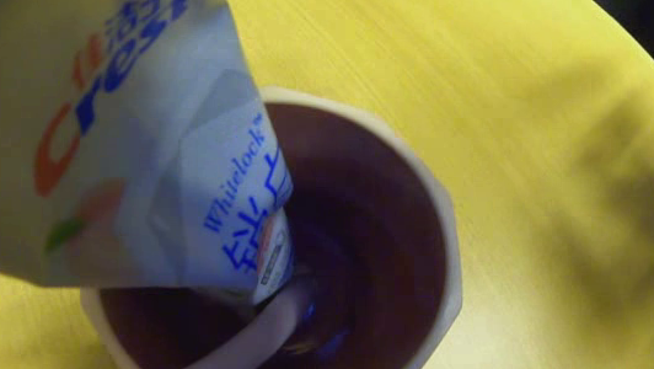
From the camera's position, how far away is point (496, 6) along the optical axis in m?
0.310

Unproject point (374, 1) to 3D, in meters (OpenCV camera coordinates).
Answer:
(0.043, -0.169, 0.289)

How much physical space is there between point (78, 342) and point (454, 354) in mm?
205

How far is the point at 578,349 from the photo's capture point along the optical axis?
0.638 feet

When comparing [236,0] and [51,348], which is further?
[236,0]

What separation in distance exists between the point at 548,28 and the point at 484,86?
0.143m

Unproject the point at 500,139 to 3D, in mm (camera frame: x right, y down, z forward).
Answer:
(118, -35, 247)

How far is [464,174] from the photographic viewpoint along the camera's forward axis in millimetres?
233

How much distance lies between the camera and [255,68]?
0.249m

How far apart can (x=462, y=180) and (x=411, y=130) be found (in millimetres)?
47

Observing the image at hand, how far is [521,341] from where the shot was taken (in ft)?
0.636

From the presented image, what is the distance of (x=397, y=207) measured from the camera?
0.094 metres

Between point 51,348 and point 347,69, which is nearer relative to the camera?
point 51,348

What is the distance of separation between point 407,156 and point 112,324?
7.5 centimetres

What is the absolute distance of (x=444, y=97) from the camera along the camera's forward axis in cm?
25.5

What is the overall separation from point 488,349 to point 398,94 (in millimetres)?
187

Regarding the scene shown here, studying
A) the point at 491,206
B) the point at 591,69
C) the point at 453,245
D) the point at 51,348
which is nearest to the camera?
the point at 453,245

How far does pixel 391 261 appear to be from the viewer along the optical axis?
0.106 meters

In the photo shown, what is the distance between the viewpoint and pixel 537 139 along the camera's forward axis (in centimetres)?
25.2

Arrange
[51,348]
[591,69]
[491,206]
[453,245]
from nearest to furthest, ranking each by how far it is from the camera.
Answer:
[453,245] → [51,348] → [491,206] → [591,69]

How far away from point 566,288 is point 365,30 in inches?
9.68

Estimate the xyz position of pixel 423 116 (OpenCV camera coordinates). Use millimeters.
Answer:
(63, -50, 247)
